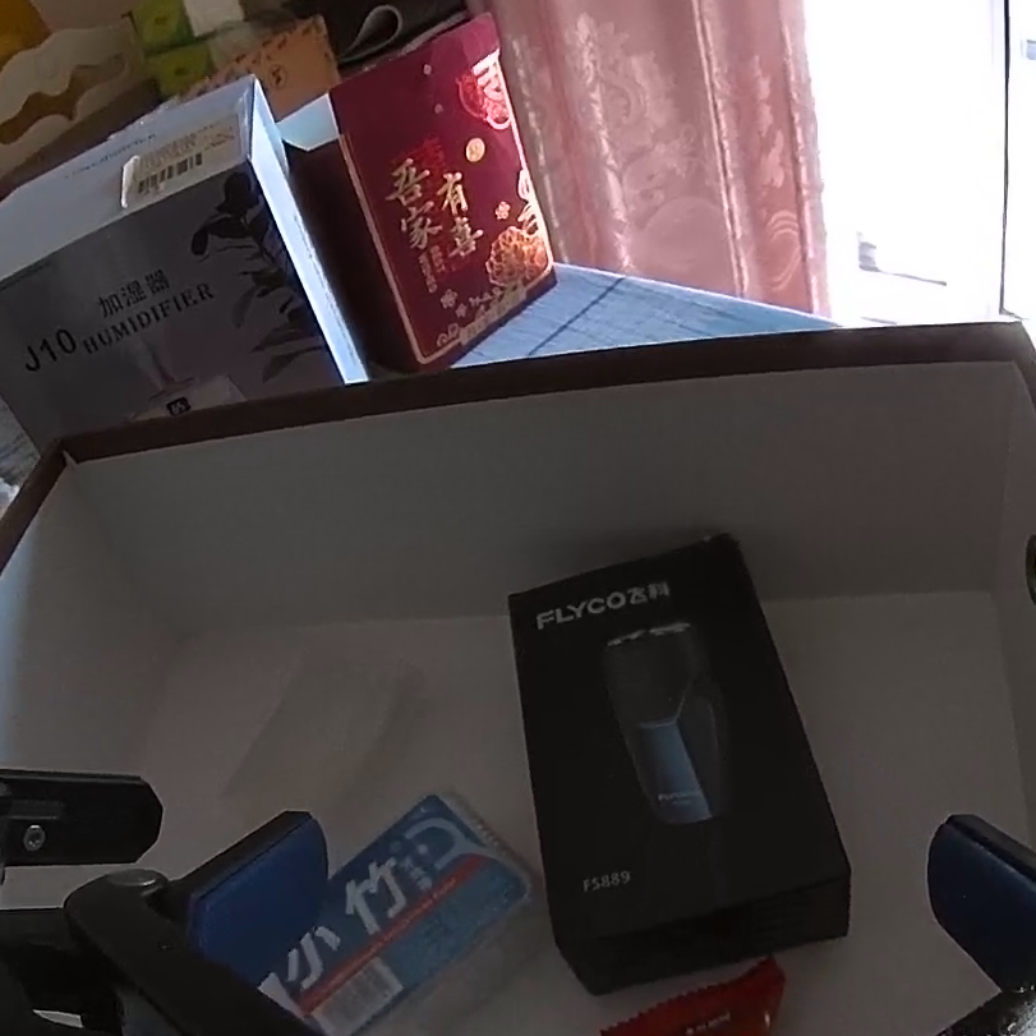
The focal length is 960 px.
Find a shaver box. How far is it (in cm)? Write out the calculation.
Pixel: (691, 842)
Edge pixels: (533, 794), (803, 730)
Size in pixels = √((803 − 533)² + (794 − 730)²) = 277 px
Actual size ≈ 7.8 cm
Depth = focal length × actual size / size in pixels = 960 × 7.8 / 277 = 27.0 cm
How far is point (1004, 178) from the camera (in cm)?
130.6
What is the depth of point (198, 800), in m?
0.334
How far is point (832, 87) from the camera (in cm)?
120.2
